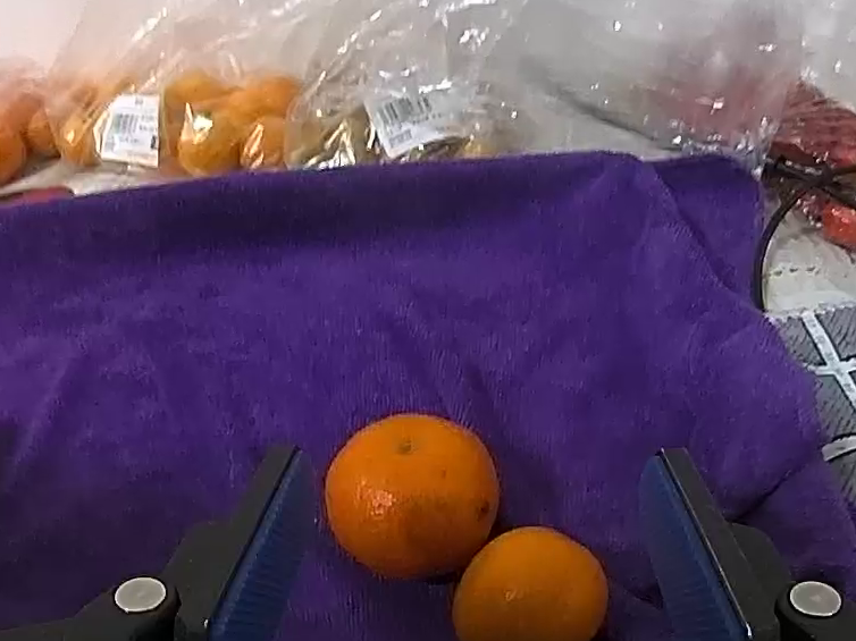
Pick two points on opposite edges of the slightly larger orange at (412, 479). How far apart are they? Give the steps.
True size ≈ 3.9 cm
Edge pixels: (412, 414), (412, 578)
Apparent size = 578 − 414 = 164 px
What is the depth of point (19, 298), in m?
0.251
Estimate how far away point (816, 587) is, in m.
0.075
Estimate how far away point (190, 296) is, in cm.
25.4
